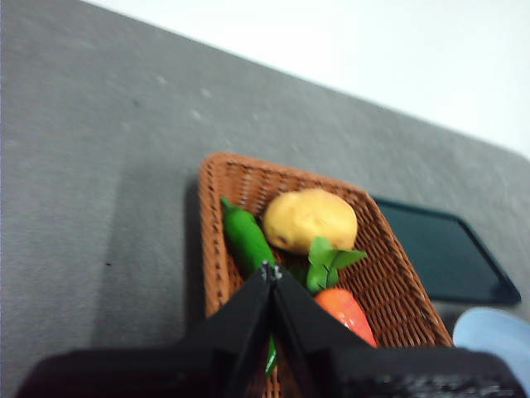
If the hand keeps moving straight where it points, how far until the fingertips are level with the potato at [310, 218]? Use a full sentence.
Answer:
Ignoring sideways offset, the potato at [310, 218] is ahead of the fingertips along the approach axis by 18.6 centimeters.
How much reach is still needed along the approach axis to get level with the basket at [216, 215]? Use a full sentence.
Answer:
The approach-axis offset between the TCP and the basket at [216, 215] is 15.4 centimeters.
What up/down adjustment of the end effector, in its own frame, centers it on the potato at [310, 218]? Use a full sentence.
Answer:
For the arm to point straight at the potato at [310, 218], its up/down shift in the gripper frame is 5.8 centimeters down.
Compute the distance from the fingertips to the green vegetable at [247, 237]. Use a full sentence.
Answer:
From the fingertips, the distance to the green vegetable at [247, 237] comes to 18.2 centimeters.
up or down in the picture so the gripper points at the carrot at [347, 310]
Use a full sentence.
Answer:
Seen from the hand camera, aiming at the carrot at [347, 310] calls for a shift down.
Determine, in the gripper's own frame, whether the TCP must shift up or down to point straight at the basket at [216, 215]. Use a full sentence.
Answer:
In the end effector's frame, pointing straight at the basket at [216, 215] requires the gripper to move down.
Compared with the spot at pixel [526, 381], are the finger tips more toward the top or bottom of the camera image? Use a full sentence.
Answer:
The finger tips are closer to the top edge than the spot at pixel [526, 381].
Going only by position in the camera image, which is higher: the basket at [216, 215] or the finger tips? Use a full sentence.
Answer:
In the camera image, the basket at [216, 215] appears higher than the finger tips.
